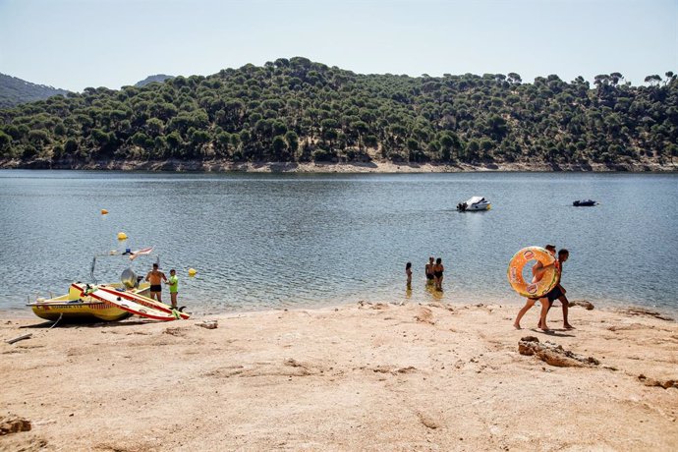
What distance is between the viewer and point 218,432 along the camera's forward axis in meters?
8.35

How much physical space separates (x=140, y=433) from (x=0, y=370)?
5437 mm

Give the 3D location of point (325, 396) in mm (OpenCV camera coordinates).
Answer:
(-247, 3179, 9781)

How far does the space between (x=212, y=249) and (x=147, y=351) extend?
19973mm

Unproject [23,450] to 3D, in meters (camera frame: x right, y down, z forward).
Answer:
(-4.78, 3.40, 7.94)

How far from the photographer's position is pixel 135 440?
26.7ft

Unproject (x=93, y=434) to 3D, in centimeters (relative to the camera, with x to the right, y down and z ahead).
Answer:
(-391, 333, 838)

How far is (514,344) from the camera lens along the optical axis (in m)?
12.7

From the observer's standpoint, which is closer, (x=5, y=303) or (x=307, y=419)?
(x=307, y=419)

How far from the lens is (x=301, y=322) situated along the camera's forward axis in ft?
52.5

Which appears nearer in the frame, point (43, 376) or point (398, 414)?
point (398, 414)

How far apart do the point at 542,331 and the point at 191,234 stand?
29356mm

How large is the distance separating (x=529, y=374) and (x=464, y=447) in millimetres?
3235

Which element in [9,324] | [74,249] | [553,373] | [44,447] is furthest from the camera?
[74,249]

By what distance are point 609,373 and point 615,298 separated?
12.4m

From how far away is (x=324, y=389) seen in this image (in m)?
10.1

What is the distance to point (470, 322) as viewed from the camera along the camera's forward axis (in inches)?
619

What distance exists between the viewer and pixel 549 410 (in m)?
8.81

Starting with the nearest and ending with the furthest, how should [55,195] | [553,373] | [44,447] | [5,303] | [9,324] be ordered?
[44,447] < [553,373] < [9,324] < [5,303] < [55,195]

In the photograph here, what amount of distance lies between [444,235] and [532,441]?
31.9m

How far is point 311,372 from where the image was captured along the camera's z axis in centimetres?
1109

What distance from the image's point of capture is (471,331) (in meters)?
14.4

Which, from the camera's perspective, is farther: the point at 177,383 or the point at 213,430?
the point at 177,383
